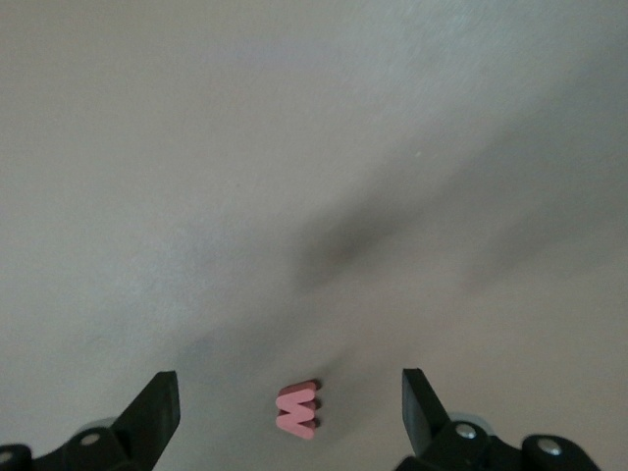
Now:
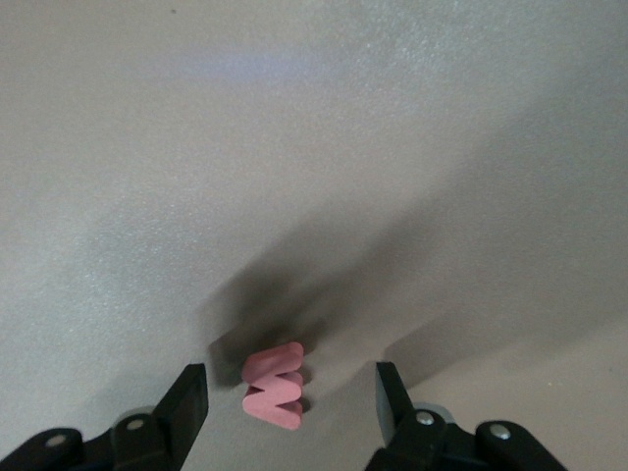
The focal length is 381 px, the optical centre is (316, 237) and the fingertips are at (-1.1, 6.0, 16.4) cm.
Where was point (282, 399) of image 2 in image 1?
[301, 419]
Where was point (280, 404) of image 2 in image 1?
[300, 422]
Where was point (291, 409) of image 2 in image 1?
[308, 426]
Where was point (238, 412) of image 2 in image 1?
[272, 427]
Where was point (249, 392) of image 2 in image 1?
[280, 414]
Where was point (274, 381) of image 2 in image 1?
[297, 407]
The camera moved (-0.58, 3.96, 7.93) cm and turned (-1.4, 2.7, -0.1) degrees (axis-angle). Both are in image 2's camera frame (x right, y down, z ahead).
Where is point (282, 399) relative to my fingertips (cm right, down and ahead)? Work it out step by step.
Same point in image 1: (301, 419)
Lens distortion: small
Corrected for the turn = (301, 419) rotated by (1.4, -2.7, 0.1) degrees = (283, 408)
Parallax in y = 408 − 399 = 9 px, too small to triangulate
Estimated depth ≈ 15.2 cm
Right of the camera = (x − centre x) × depth / focal length = (282 − 316) × 15.2 / 381 = -1.4 cm
Down from the camera = (y − centre y) × depth / focal length = (399 − 237) × 15.2 / 381 = 6.5 cm
Offset = (right, down, depth) − fingertips = (-1.4, 6.5, 15.2) − (-1.1, 6.0, 16.4) = (-0.3, 0.5, -1.2) cm
Between the fingers? yes
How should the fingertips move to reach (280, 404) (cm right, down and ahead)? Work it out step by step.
Same point in image 1: (300, 422)
Lens distortion: small
Corrected for the turn = (300, 422) rotated by (1.4, -2.7, 0.1) degrees = (282, 411)
Parallax in y = 411 − 404 = 7 px, too small to triangulate
Estimated depth ≈ 15.4 cm
Right of the camera = (x − centre x) × depth / focal length = (280 − 316) × 15.4 / 381 = -1.5 cm
Down from the camera = (y − centre y) × depth / focal length = (404 − 237) × 15.4 / 381 = 6.8 cm
Offset = (right, down, depth) − fingertips = (-1.5, 6.8, 15.4) − (-1.1, 6.0, 16.4) = (-0.4, 0.8, -1.0) cm
Between the fingers? yes
